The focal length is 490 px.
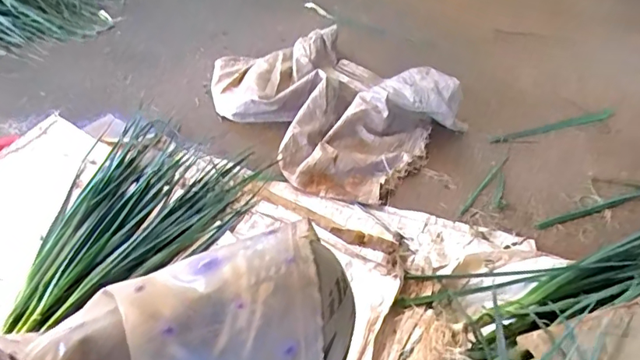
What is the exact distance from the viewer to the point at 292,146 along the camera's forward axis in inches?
40.77

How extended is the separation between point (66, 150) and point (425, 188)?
29.49 inches

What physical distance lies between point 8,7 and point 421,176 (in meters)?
1.277

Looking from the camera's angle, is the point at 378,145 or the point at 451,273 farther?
the point at 378,145

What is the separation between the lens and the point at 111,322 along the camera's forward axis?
332mm

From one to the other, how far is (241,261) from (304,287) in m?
0.049

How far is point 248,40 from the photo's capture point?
1.462 meters

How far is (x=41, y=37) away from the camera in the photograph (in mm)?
1393

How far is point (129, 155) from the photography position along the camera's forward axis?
3.335ft

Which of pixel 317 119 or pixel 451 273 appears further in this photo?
pixel 317 119

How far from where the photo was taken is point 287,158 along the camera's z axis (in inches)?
40.15

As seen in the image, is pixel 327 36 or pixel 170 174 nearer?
pixel 170 174

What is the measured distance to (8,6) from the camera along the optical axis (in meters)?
1.408

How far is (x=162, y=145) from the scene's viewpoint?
3.498 feet

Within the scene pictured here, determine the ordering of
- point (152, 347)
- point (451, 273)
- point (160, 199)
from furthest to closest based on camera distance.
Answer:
point (160, 199) → point (451, 273) → point (152, 347)

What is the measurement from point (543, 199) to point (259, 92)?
2.196ft

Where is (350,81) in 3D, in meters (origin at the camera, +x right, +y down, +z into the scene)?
(0.073, -0.234, 1.158)

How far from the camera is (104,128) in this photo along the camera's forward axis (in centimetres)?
111.3

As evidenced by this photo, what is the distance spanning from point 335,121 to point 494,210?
373mm

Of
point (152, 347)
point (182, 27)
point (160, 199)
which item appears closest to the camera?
point (152, 347)

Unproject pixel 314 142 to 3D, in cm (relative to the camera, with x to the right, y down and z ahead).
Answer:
(-1.1, -7.9, 104.0)

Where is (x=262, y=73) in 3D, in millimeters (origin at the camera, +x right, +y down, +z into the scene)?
(-140, -260, 1191)

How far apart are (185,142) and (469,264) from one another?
63.9 cm
